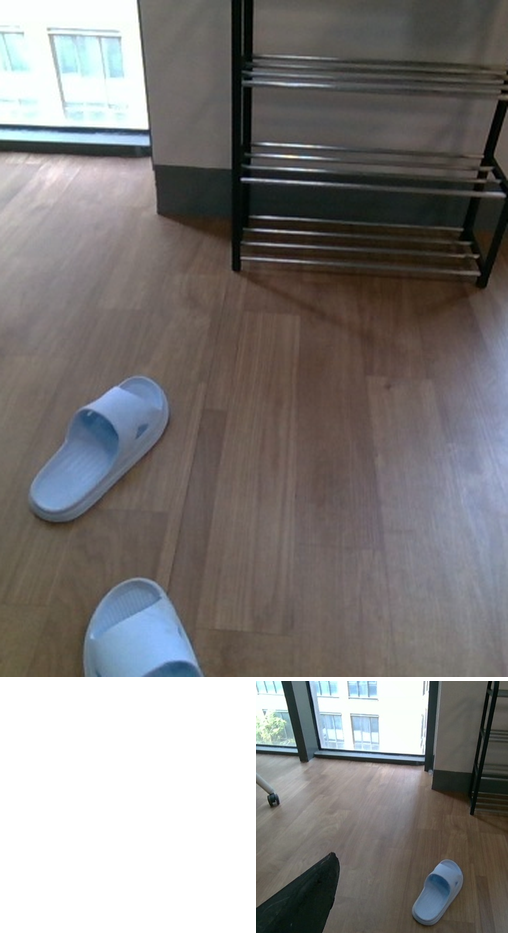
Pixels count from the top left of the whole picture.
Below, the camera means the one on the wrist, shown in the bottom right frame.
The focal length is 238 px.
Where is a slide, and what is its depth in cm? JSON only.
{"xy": [439, 891], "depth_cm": 66.5}
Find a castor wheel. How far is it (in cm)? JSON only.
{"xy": [272, 799], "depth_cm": 109.2}
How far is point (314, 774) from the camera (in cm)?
139.5
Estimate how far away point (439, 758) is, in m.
1.156
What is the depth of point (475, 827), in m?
0.941
